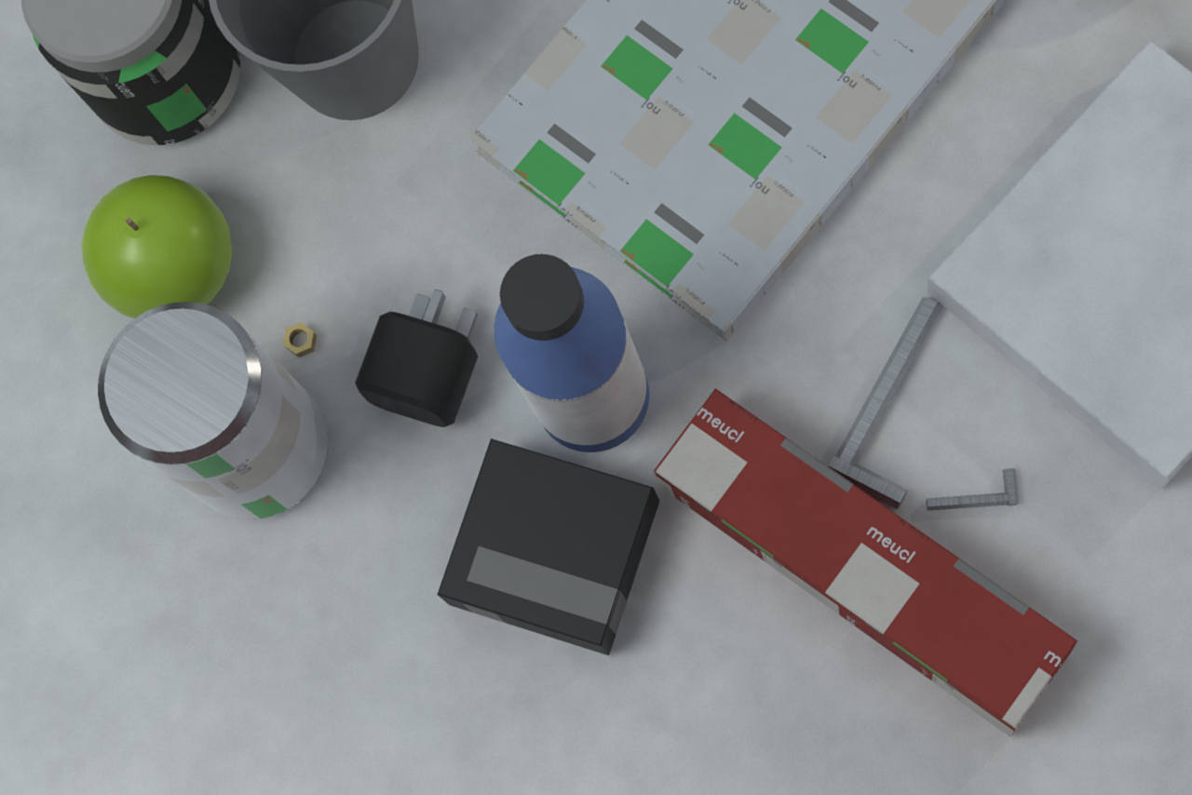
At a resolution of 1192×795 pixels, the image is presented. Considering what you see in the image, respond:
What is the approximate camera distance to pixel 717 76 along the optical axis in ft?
3.360

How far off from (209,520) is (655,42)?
0.949ft

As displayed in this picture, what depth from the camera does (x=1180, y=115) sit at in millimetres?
987

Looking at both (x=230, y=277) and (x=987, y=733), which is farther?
(x=230, y=277)

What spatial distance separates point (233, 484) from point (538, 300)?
17.1cm

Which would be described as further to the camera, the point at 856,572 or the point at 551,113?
the point at 551,113

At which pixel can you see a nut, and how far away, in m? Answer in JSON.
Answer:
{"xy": [293, 332], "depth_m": 1.033}

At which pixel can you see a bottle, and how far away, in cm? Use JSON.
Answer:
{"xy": [570, 354], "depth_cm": 88.3}

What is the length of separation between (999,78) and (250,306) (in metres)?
0.348

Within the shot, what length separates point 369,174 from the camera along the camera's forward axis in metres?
1.051

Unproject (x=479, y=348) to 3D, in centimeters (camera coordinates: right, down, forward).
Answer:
(-5.2, -2.2, 102.5)

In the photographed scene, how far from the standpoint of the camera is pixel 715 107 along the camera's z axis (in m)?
1.021

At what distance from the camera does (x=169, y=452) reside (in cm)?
90.2

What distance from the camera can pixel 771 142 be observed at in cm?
101.4

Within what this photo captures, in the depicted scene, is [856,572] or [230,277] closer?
[856,572]

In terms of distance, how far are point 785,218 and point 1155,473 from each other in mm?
190

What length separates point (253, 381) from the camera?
90.7 centimetres

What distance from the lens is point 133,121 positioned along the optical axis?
1.031 meters

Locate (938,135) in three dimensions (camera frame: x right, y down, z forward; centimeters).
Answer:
(15.1, -11.6, 102.3)
